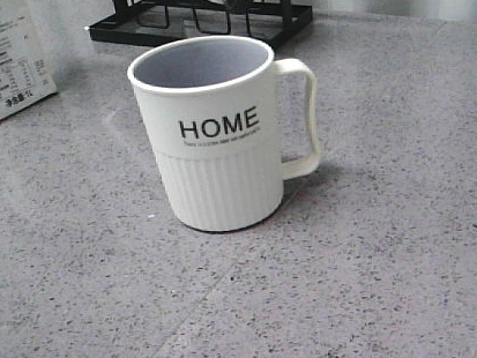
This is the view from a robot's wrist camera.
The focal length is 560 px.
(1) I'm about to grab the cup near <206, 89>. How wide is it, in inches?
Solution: 3.9 in.
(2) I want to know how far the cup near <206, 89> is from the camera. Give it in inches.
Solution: 11.0 in.
